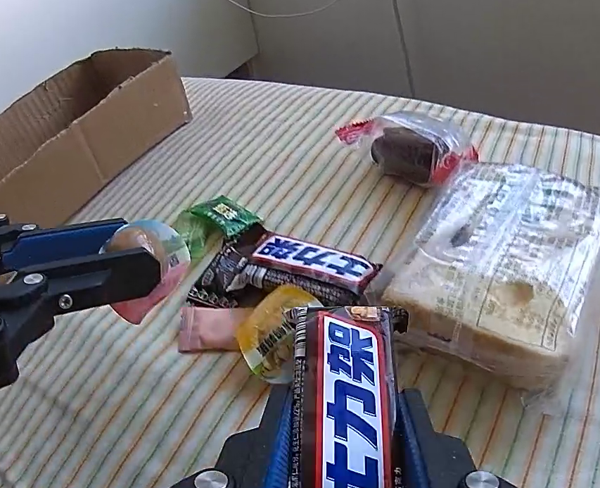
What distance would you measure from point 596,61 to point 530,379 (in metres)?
0.543

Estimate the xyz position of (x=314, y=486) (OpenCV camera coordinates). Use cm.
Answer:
(0.2, 5.4, 8.6)

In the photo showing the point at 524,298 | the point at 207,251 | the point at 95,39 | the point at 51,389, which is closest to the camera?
the point at 524,298

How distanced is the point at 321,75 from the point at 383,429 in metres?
0.723

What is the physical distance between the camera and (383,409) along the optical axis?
0.331 feet

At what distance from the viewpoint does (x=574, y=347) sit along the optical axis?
126mm

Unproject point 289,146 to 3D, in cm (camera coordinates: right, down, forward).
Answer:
(-0.8, -6.7, 29.6)

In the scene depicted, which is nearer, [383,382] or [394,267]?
[383,382]

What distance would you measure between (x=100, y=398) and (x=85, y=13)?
500 mm

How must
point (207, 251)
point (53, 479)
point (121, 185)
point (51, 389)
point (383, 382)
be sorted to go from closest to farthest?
point (383, 382)
point (53, 479)
point (51, 389)
point (207, 251)
point (121, 185)

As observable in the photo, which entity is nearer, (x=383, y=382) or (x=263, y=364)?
(x=383, y=382)

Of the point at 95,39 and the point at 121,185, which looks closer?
the point at 121,185

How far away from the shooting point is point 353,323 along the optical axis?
11.9 centimetres

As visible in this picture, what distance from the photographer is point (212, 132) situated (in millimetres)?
330

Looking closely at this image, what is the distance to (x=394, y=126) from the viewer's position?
0.786 feet

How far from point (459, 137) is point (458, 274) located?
0.115m

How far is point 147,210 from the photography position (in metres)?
0.277

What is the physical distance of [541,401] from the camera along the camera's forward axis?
0.479ft

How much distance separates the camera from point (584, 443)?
128mm

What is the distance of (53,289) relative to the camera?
125 mm

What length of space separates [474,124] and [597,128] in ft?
1.308

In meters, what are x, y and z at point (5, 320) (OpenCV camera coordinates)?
(-0.084, 0.019, 0.101)

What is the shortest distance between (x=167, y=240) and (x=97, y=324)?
0.085m
